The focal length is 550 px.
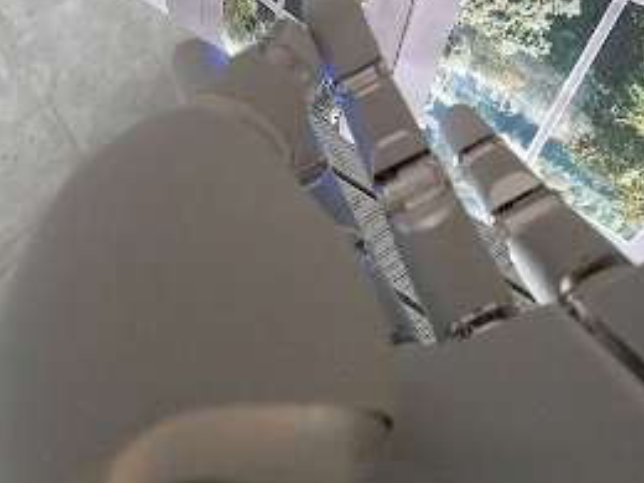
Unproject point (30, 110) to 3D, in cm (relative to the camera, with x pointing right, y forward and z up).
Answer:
(-62.5, 116.8, 26.1)

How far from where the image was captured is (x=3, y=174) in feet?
3.918

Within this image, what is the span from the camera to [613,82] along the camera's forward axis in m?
0.440

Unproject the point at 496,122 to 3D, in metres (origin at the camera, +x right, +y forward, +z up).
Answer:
(0.170, 0.532, 0.107)

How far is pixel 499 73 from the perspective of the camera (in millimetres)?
499

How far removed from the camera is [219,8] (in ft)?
2.460

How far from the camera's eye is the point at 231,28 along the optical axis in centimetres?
75.5

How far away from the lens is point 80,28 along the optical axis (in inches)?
45.74

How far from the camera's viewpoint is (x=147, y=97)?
1.428 m

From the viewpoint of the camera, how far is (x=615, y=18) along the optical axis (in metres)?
0.410

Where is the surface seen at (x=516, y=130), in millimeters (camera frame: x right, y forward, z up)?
(186, 524, 99)

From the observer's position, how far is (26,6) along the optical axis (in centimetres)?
103.9
